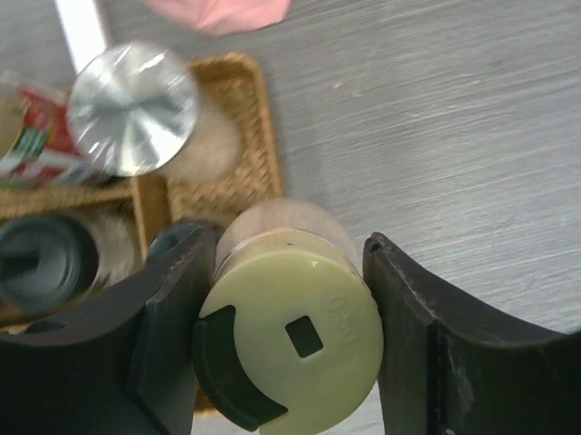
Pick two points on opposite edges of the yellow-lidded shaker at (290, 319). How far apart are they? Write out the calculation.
Actual size ≈ 4.3 cm
Edges: (207, 297), (382, 344)
Size in pixels = √((382 − 207)² + (344 − 297)²) = 181 px
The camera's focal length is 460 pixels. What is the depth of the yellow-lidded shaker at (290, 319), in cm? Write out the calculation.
Depth = focal length × actual size ÷ size in pixels = 460 × 4.3 ÷ 181 = 10.9 cm
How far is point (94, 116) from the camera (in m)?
0.236
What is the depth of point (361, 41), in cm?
39.0
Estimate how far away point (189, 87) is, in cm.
23.6
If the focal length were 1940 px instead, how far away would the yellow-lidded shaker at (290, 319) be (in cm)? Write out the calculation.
Depth = focal length × actual size ÷ size in pixels = 1940 × 4.3 ÷ 181 = 46.1 cm
